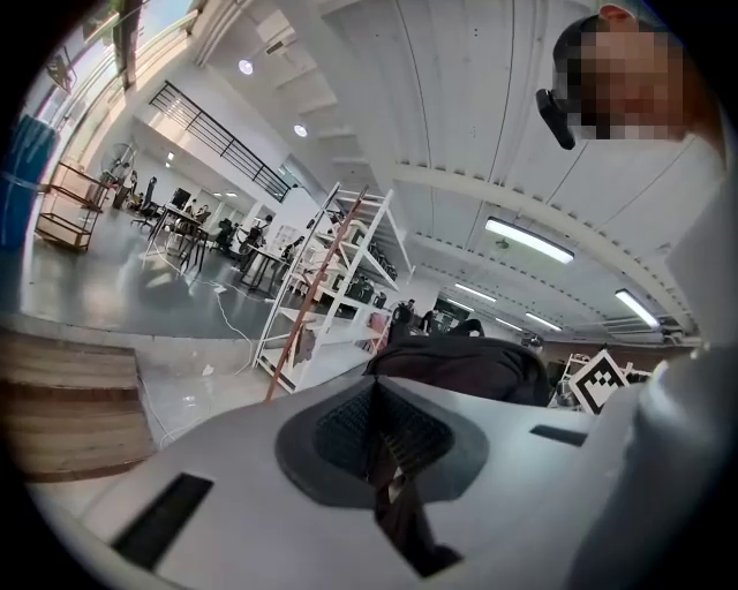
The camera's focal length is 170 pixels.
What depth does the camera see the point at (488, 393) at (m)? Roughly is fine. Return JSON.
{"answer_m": 0.2}
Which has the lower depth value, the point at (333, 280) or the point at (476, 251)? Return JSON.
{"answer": "point at (333, 280)"}
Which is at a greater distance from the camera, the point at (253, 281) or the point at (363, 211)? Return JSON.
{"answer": "point at (253, 281)"}
